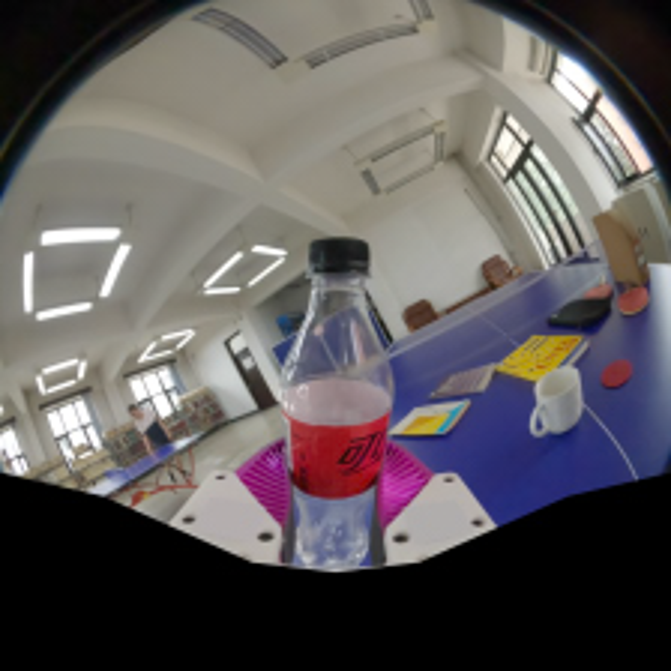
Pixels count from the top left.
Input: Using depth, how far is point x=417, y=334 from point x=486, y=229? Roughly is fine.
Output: Somewhere around 5.1 meters.
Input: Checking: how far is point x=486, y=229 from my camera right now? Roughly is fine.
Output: Roughly 5.3 meters.
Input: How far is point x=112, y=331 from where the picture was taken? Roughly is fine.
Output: Close to 3.5 meters.
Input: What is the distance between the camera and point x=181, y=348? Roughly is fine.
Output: It's 9.2 meters away.
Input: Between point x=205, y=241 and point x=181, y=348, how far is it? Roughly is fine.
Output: roughly 7.8 meters
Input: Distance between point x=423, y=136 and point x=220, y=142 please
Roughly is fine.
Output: About 3.0 meters.
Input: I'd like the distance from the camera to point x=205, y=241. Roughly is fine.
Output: Roughly 3.1 meters.
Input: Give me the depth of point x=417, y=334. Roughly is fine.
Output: Estimated at 2.1 meters.
